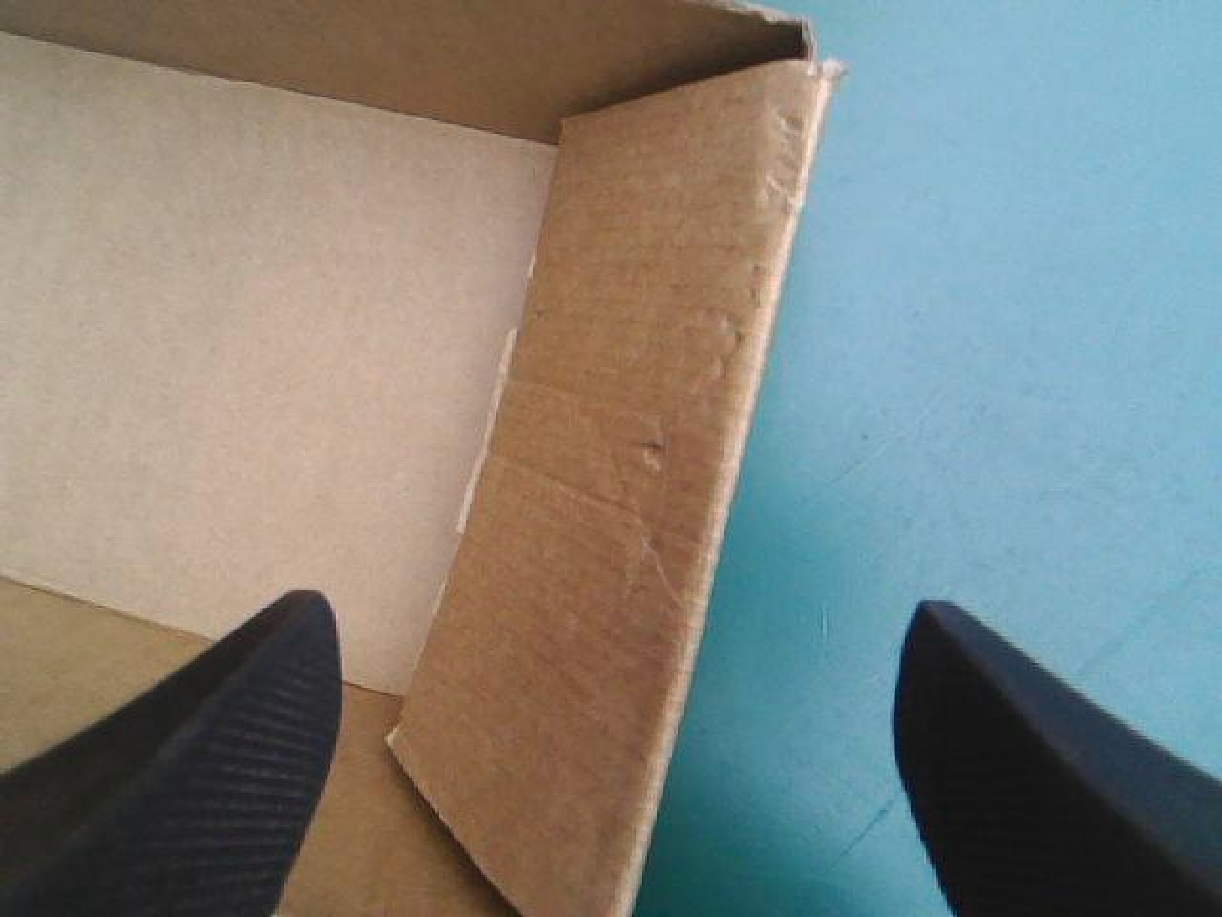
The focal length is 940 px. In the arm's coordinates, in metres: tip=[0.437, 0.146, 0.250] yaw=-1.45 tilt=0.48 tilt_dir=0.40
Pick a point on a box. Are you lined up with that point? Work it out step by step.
Box: pixel (392, 291)
Going straight down, the gripper lands at: (684, 576)
Offset right in the image ≈ -0.092 m
Offset up in the image ≈ 0.086 m
Image right, in the arm's axes = (cos(yaw), sin(yaw)) = (cos(-1.45), sin(-1.45)) = (0.121, -0.993)
Image up, in the arm's axes = (-sin(yaw), cos(yaw)) = (0.993, 0.121)
Move = offset right · image right + offset up · image up = -0.092 · (0.121, -0.993) + 0.086 · (0.993, 0.121) = (0.074, 0.102) m
Goal = tip + move = (0.437, 0.146) + (0.074, 0.102) = (0.511, 0.248) m
Length of the move = √(0.074² + 0.102²) = 0.126 m
Lined up (within 0.02 m)? 0.126 ≥ 0.02, so no
